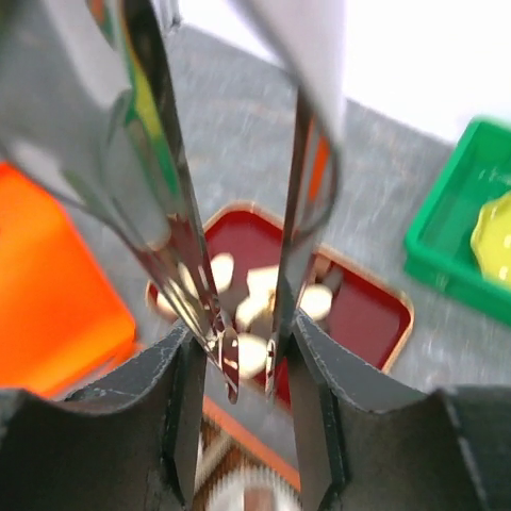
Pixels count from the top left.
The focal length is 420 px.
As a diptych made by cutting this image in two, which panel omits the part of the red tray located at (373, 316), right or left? left
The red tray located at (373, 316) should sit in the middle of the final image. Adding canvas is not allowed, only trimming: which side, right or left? left
